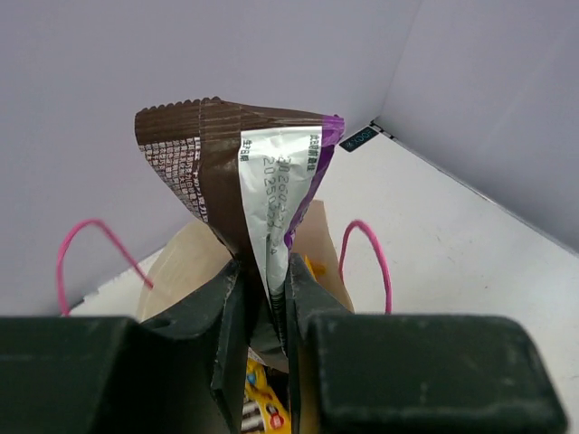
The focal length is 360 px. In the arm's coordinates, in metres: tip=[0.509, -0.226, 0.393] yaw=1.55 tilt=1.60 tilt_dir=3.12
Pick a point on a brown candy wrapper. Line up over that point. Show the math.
Brown candy wrapper: at (238, 172)
Spot straight below the gripper: (269, 260)
Offset right in the image ≈ -0.012 m
Offset up in the image ≈ -0.010 m (measured in the arm's xy plane; from this camera angle, the point appears above the landing spot)
Image right, in the arm's axes = (cos(yaw), sin(yaw)) = (cos(1.55), sin(1.55)) = (0.021, 1.000)
Image up, in the arm's axes = (-sin(yaw), cos(yaw)) = (-1.000, 0.021)
Move = offset right × image right + offset up × image up = -0.012 × (0.021, 1.000) + (-0.010) × (-1.000, 0.021) = (0.010, -0.012) m
Target = tip + move = (0.509, -0.226) + (0.010, -0.012) = (0.519, -0.238) m
Length of the move = √(0.010² + (-0.012)²) = 0.016 m
Lined up before the move (within 0.02 m)? 0.016 < 0.02, so yes
